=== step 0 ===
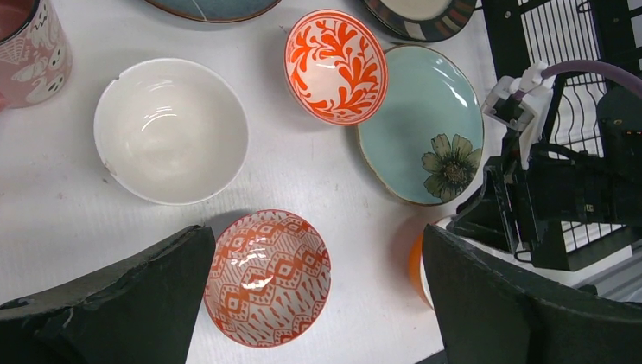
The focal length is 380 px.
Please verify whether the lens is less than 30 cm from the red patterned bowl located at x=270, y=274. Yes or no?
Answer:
no
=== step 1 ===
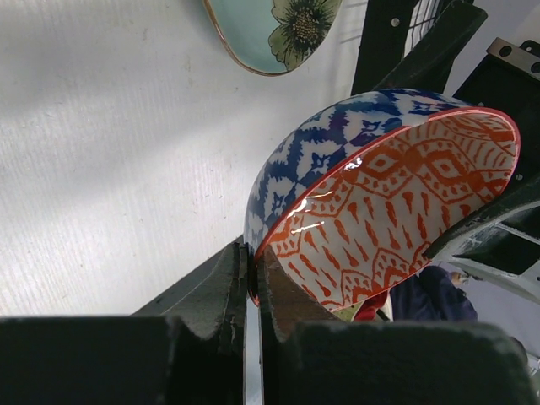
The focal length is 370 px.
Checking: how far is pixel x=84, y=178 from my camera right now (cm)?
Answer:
23
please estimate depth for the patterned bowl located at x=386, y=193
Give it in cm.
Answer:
18
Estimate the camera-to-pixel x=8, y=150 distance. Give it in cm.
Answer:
19
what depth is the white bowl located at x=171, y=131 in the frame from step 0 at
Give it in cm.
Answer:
34
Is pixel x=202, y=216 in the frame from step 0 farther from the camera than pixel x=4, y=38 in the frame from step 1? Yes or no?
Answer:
yes
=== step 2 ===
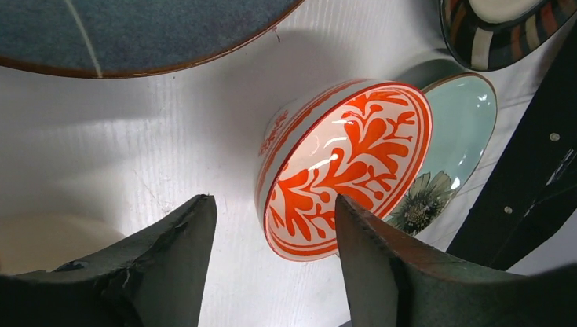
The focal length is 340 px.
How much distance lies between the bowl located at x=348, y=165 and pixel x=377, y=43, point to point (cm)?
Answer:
8
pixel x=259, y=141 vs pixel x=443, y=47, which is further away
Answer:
pixel x=443, y=47
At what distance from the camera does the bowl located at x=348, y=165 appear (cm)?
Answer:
23
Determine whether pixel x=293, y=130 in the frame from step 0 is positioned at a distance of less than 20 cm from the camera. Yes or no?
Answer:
no
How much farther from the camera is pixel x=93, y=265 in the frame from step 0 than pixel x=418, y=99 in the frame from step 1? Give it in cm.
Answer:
20
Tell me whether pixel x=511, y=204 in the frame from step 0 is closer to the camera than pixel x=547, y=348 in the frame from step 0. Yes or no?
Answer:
no
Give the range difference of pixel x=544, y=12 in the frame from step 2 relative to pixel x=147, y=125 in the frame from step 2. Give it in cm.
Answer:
11
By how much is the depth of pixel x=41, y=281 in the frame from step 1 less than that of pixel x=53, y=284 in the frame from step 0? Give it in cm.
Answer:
7
